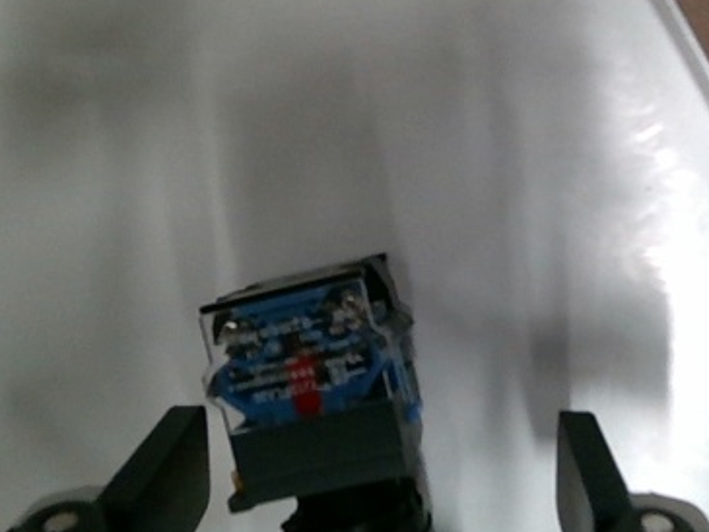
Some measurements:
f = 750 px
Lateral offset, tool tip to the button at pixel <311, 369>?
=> left by 1.3 cm
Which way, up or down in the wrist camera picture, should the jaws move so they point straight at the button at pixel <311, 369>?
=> up
